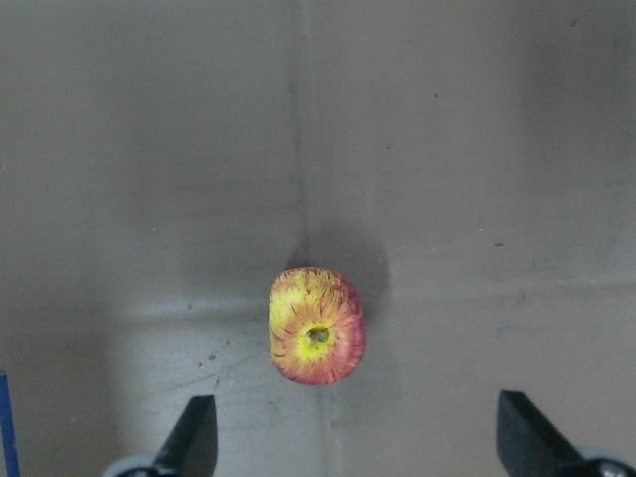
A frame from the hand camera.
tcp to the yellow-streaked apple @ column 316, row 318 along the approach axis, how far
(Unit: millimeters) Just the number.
95
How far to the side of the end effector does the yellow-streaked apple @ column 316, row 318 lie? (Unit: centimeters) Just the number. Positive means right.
-1.5
